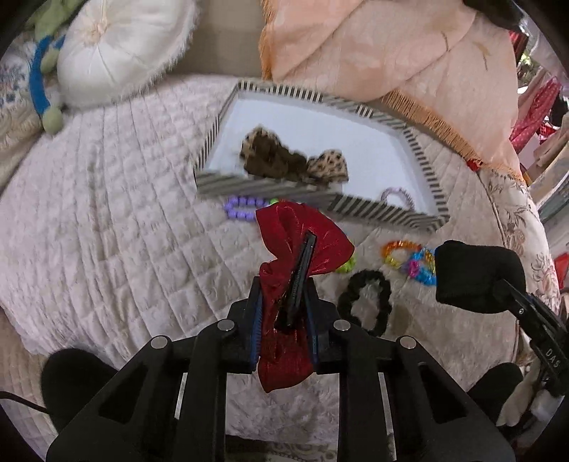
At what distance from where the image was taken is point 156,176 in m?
0.232

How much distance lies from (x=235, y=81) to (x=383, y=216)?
1.368 feet

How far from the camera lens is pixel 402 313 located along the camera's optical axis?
19.8 centimetres

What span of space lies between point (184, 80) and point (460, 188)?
0.655m

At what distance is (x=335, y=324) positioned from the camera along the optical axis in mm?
77

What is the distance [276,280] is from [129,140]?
31.7 centimetres

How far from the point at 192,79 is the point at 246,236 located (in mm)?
420

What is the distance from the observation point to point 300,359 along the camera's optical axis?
0.317 ft

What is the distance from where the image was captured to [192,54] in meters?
0.374

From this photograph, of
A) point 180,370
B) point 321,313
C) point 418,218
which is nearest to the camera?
point 180,370

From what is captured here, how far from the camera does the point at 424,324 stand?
0.195 metres

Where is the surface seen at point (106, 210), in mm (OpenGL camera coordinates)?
(-203, 27, -194)

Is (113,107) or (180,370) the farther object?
(113,107)

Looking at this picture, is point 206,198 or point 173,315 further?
point 206,198

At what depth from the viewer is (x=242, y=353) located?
0.066 metres

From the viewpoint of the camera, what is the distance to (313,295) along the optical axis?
0.100m

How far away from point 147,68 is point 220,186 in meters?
0.334

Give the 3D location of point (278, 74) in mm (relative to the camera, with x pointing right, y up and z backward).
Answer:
(-7, 346, -388)

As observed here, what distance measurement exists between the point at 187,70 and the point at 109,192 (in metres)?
0.420

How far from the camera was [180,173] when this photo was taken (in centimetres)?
24.0

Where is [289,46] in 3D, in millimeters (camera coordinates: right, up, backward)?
(16, 383, -329)

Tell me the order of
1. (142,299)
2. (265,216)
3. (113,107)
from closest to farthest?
(265,216), (142,299), (113,107)

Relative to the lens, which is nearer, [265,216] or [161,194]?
[265,216]
